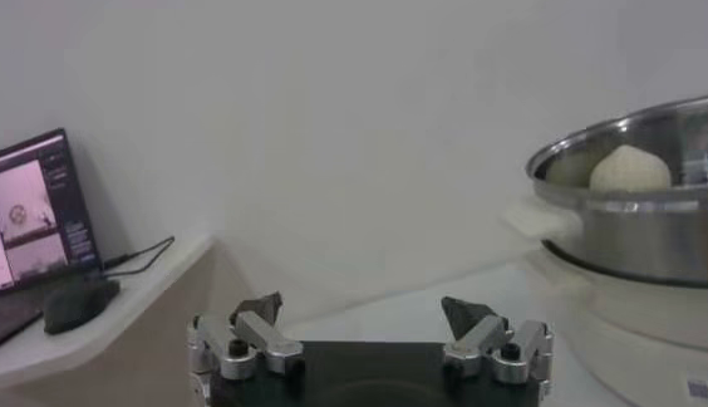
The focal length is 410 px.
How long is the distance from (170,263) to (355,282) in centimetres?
30.9

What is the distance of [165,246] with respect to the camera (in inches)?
27.56

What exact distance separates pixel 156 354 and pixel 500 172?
723mm

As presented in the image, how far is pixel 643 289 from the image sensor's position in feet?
1.033

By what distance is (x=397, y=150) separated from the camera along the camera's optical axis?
2.218ft

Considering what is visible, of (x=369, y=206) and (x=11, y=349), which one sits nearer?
(x=11, y=349)

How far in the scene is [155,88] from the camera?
0.675 m

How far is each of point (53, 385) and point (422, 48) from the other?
0.960 m

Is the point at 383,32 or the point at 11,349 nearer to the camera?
the point at 11,349

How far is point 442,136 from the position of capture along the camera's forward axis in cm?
66.7

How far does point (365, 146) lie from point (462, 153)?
15.7cm

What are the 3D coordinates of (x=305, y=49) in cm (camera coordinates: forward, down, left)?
(64.7, -24.2, 7.6)

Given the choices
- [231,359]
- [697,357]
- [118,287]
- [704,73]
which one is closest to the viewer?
[231,359]

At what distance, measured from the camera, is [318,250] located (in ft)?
2.381

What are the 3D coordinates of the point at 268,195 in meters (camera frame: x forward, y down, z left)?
(0.707, -0.014, 0.147)

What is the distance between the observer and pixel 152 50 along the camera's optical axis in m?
0.660

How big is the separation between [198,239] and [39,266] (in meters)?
0.287

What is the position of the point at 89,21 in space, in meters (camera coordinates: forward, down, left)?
(0.655, -0.294, 0.429)

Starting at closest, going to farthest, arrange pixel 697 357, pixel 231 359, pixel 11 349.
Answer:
1. pixel 231 359
2. pixel 697 357
3. pixel 11 349

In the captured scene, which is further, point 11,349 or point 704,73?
point 704,73

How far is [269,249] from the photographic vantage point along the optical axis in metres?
0.730

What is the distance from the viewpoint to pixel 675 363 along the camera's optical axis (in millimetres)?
326

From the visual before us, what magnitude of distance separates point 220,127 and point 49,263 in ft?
1.255
